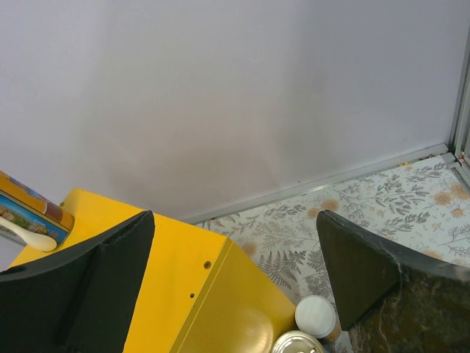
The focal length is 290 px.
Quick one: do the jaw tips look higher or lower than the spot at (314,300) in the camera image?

The jaw tips are higher in the camera image.

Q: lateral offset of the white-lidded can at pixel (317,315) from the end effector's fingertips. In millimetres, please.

Should be 133 millimetres right.

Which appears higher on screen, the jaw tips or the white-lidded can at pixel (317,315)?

The jaw tips are higher in the picture.

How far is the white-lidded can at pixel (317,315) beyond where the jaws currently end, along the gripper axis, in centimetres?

That'd be 5.1 centimetres.

